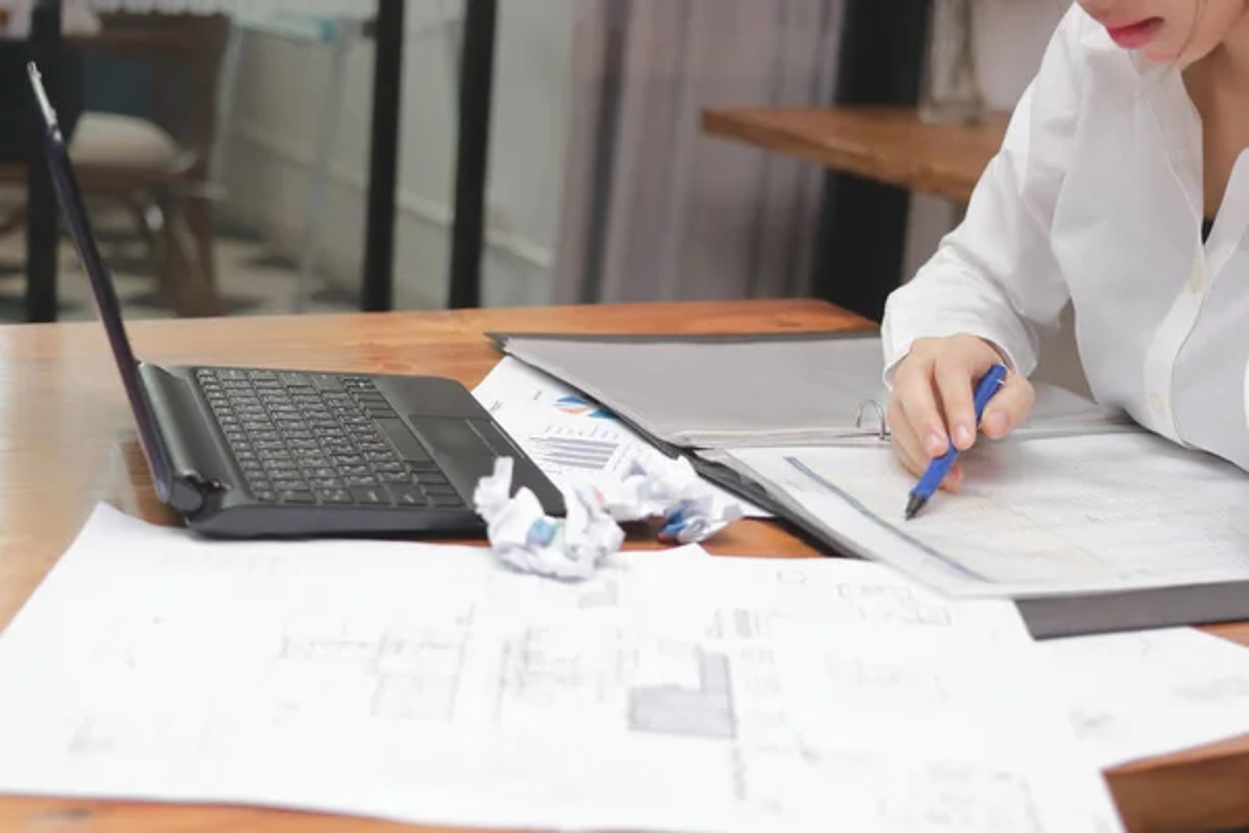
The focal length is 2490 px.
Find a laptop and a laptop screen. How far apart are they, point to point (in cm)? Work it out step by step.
Laptop: at (296, 430), depth ~ 148.1 cm
Laptop screen: at (98, 284), depth ~ 136.1 cm
Difference in the image plane ~ 12.2 cm
Depth difference = 148.1 - 136.1 = 12.0 cm
Straight-line distance = sqrt(difference in the image plane**2 + depth difference**2) = sqrt(12.2**2 + 12.0**2) = 17.1 cm
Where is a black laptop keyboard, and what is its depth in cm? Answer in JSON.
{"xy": [321, 440], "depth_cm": 146.6}
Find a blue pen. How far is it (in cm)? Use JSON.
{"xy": [952, 452], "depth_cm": 149.1}
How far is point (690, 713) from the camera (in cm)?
118.1
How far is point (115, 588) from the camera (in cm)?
127.6
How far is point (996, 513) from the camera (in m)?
1.46
